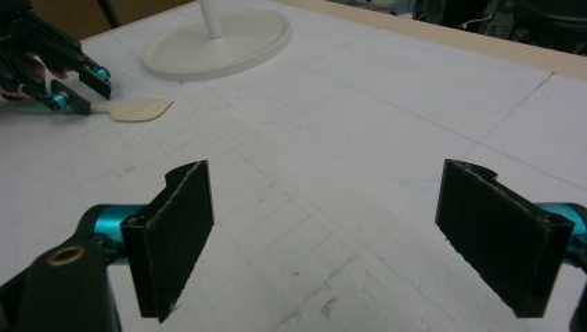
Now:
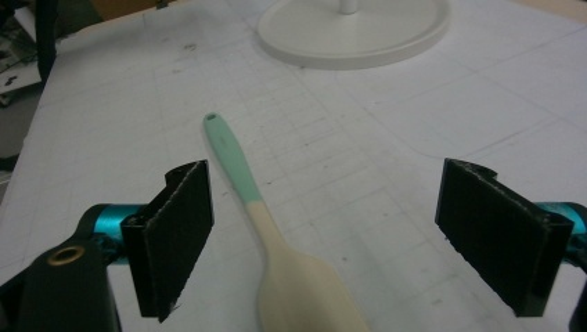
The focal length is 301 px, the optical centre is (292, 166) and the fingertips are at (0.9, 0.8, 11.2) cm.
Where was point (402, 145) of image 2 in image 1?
[249, 120]
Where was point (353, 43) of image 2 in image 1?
[219, 58]
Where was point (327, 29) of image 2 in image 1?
[200, 51]
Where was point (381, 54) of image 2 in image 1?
[238, 63]
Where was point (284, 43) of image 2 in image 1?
[165, 66]
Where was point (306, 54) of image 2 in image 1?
[183, 71]
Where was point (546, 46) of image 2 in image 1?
[350, 44]
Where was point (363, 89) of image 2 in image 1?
[226, 89]
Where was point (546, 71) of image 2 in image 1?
[348, 59]
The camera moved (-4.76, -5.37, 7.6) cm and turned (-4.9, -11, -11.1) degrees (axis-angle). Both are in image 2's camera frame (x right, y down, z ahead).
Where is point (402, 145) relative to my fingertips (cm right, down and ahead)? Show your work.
Same point in image 1: (249, 120)
Lens distortion: small
Without the rotation = (249, 120) rotated by (4.9, 11, 11.1) degrees = (319, 92)
Shift in x = 319 − 402 = -83 px
Pixels from centre = 319 − 292 = 27 px
Depth = (focal length × move right − pixels from centre × move ahead) / shift = (301 × (-4.76) − 27 × 7.6) / (-83) = (-1432.76 − 205.2) / (-83) = -1637.96 / (-83) = 19.7 cm
Right of the camera = (x − centre x) × depth / focal length = (402 − 292) × 19.7 / 301 = 7.2 cm
Down from the camera = (y − centre y) × depth / focal length = (145 − 166) × 19.7 / 301 = -1.4 cm
Offset = (right, down, depth) − fingertips = (7.2, -1.4, 19.7) − (0.9, 0.8, 11.2) = (6.3, -2.2, 8.5) cm
Between the fingers? no
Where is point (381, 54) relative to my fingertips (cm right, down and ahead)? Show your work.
Same point in image 1: (238, 63)
Lens distortion: small
Without the rotation = (238, 63) rotated by (4.9, 11, 11.1) degrees = (319, 31)
Shift in x = 319 − 381 = -62 px
Pixels from centre = 319 − 292 = 27 px
Depth = (focal length × move right − pixels from centre × move ahead) / shift = (301 × (-4.76) − 27 × 7.6) / (-62) = (-1432.76 − 205.2) / (-62) = -1637.96 / (-62) = 26.4 cm
Right of the camera = (x − centre x) × depth / focal length = (381 − 292) × 26.4 / 301 = 7.8 cm
Down from the camera = (y − centre y) × depth / focal length = (54 − 166) × 26.4 / 301 = -9.8 cm
Offset = (right, down, depth) − fingertips = (7.8, -9.8, 26.4) − (0.9, 0.8, 11.2) = (6.9, -10.6, 15.2) cm
Between the fingers? no
